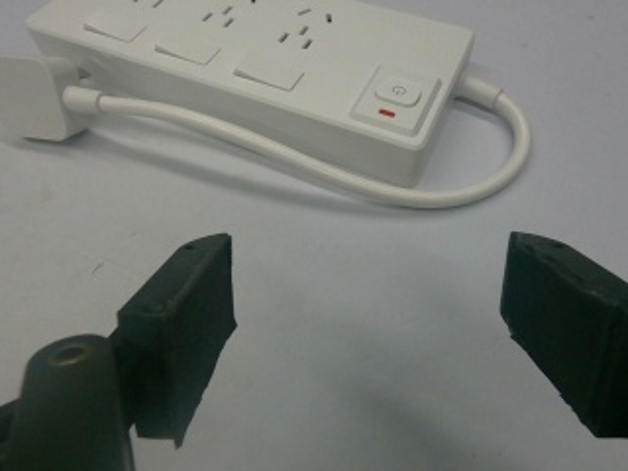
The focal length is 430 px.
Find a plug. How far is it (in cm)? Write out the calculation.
Location: (28, 81)
Edge pixels: (36, 57), (36, 138)
Size in the image = 138 − 57 = 81 px
Physical size ≈ 3.7 cm
Distance = focal length × physical size ÷ size in the image = 430 × 3.7 ÷ 81 = 19.6 cm
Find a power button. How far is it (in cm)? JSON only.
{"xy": [397, 91], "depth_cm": 17.9}
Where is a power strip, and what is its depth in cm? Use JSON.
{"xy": [330, 77], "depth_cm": 18.8}
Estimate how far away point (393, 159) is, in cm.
17.4
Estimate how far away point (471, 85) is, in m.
0.20
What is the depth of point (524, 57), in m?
0.23
